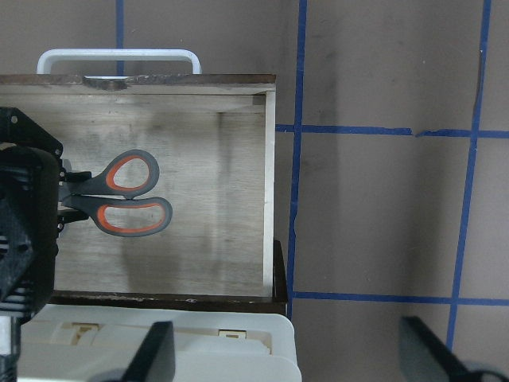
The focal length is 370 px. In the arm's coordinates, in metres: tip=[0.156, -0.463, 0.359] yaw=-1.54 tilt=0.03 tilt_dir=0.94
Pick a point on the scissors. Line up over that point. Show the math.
Scissors: pixel (78, 189)
Spot straight below the gripper: (276, 236)
Gap right in the image: about -0.182 m
Gap up in the image: about 0.050 m
Image right, in the arm's axes = (cos(yaw), sin(yaw)) = (cos(-1.54), sin(-1.54)) = (0.031, -1.000)
Image up, in the arm's axes = (-sin(yaw), cos(yaw)) = (1.000, 0.031)
Move = gap right * image right + gap up * image up = -0.182 * (0.031, -1.000) + 0.050 * (1.000, 0.031) = (0.044, 0.184) m
Goal = tip + move = (0.156, -0.463) + (0.044, 0.184) = (0.200, -0.279) m
Length of the move = sqrt(0.044^2 + 0.184^2) = 0.189 m
Lined up before moving (within 0.02 m)? 0.189 >= 0.02, so no
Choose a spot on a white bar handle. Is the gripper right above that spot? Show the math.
White bar handle: pixel (52, 56)
Spot straight below the gripper: (276, 236)
Gap right in the image: about -0.219 m
Gap up in the image: about 0.180 m
Image right, in the arm's axes = (cos(yaw), sin(yaw)) = (cos(-1.54), sin(-1.54)) = (0.031, -1.000)
Image up, in the arm's axes = (-sin(yaw), cos(yaw)) = (1.000, 0.031)
Move = gap right * image right + gap up * image up = -0.219 * (0.031, -1.000) + 0.180 * (1.000, 0.031) = (0.173, 0.225) m
Goal = tip + move = (0.156, -0.463) + (0.173, 0.225) = (0.329, -0.238) m
Length of the move = sqrt(0.173^2 + 0.225^2) = 0.284 m
Lined up (within 0.02 m)? 0.284 >= 0.02, so no
